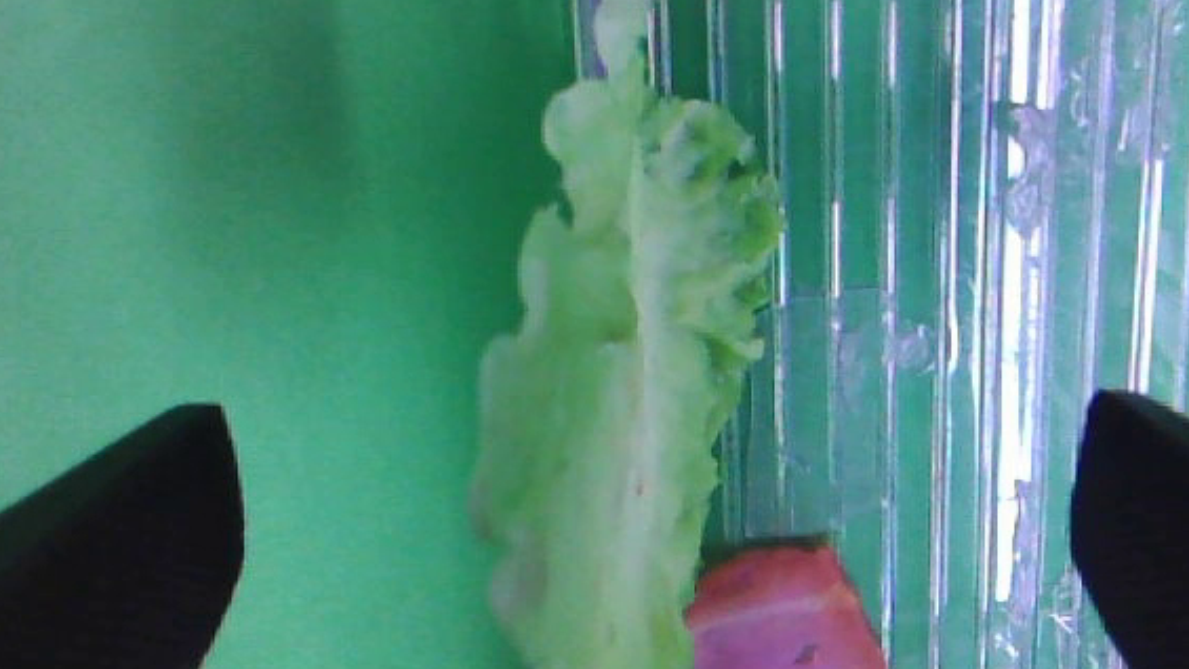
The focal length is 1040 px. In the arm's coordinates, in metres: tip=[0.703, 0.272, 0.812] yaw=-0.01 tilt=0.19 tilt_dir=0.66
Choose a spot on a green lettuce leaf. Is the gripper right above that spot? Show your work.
Green lettuce leaf: pixel (607, 400)
Going straight down, the gripper lands at: (655, 467)
Gap right in the image: about -0.006 m
Gap up in the image: about 0.009 m
Image right, in the arm's axes = (cos(yaw), sin(yaw)) = (cos(-0.01), sin(-0.01)) = (1.000, -0.010)
Image up, in the arm's axes = (-sin(yaw), cos(yaw)) = (0.010, 1.000)
Move = gap right * image right + gap up * image up = -0.006 * (1.000, -0.010) + 0.009 * (0.010, 1.000) = (-0.006, 0.009) m
Target = tip + move = (0.703, 0.272) + (-0.006, 0.009) = (0.697, 0.281) m
Distance to move = sqrt((-0.006)^2 + 0.009^2) = 0.011 m
Lined up (within 0.02 m)? 0.011 < 0.02, so yes
